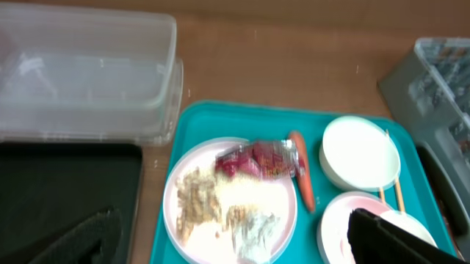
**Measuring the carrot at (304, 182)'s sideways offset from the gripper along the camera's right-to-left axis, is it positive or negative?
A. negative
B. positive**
A

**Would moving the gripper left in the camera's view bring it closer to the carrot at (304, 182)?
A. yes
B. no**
B

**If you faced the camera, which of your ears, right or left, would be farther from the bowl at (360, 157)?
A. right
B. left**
A

